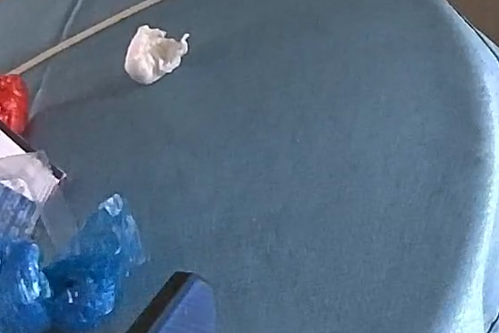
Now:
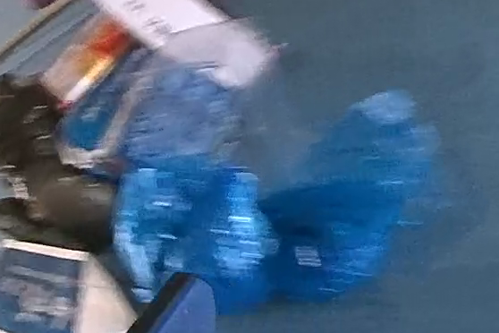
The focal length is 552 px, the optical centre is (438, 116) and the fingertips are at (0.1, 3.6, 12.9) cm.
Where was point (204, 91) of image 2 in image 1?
[15, 203]
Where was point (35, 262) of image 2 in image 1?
out of view
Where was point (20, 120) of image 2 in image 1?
out of view
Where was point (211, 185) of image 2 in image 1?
[14, 249]
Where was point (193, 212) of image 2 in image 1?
[3, 264]
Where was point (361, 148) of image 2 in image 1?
[104, 232]
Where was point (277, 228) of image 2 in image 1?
[53, 282]
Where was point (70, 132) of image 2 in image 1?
out of view
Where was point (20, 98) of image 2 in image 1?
out of view
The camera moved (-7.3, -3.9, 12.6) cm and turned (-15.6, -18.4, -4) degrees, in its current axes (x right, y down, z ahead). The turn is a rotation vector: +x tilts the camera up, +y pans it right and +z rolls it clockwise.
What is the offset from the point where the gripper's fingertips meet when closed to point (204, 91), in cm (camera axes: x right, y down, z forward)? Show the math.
Match in image 1: (15, 203)
Lens distortion: too large to triangulate
Depth by eye ≈ 25.4 cm
Right of the camera ≈ -11.6 cm
Down from the camera ≈ -1.2 cm
Offset = (right, down, depth) − fingertips = (-11.6, -1.2, 25.4) − (0.1, 3.6, 12.9) = (-11.7, -4.8, 12.5) cm
Is that point where the fingertips would close? no
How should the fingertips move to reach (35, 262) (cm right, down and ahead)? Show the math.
Match in image 1: out of view, so can't triangulate
Depth by eye ≈ 20.0 cm
Right of the camera ≈ -18.9 cm
Down from the camera ≈ 6.8 cm
Offset = (right, down, depth) − fingertips = (-18.9, 6.8, 20.0) − (0.1, 3.6, 12.9) = (-19.0, 3.2, 7.1) cm
Is that point where the fingertips would close? no
